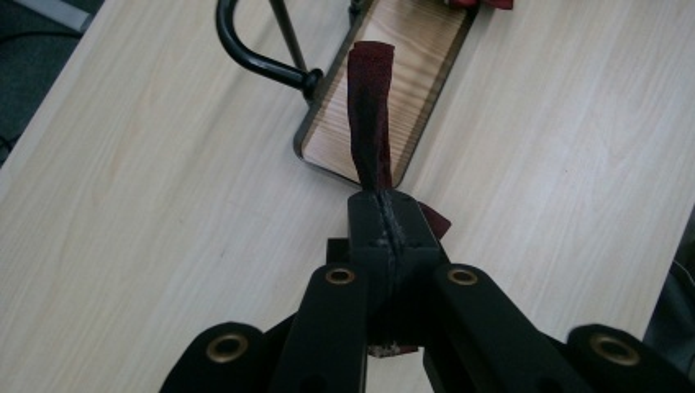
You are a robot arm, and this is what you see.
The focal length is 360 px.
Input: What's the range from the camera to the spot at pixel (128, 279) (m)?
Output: Approx. 0.327 m
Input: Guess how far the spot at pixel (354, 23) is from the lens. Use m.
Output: Approx. 0.333 m
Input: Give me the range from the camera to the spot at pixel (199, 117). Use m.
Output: Approx. 0.346 m
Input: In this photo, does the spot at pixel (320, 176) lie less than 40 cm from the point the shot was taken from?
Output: Yep
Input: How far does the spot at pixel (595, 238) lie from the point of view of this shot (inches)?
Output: Approx. 11.6 in
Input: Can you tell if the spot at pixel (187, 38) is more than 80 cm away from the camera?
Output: Nope
